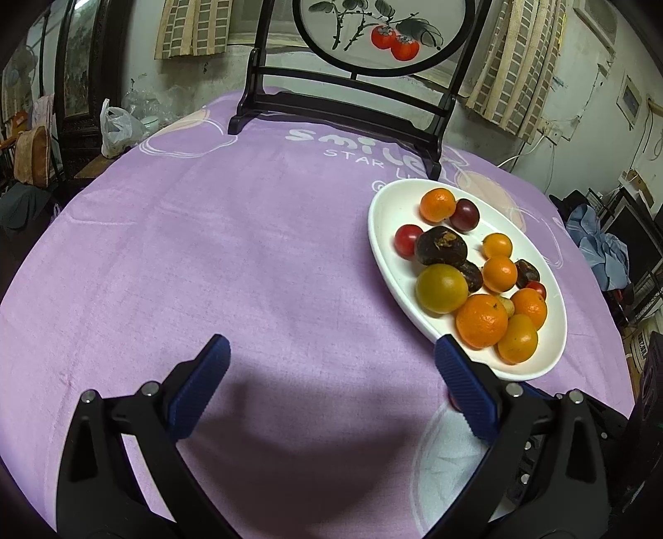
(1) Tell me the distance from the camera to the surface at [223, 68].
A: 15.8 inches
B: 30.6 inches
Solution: B
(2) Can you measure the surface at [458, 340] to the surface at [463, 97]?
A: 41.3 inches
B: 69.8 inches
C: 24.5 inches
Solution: A
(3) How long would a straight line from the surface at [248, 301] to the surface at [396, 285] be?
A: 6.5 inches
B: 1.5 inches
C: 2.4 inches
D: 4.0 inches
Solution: D
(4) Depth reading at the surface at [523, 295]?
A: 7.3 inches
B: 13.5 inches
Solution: A
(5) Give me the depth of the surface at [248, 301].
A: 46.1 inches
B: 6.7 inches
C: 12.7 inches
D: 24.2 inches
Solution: B
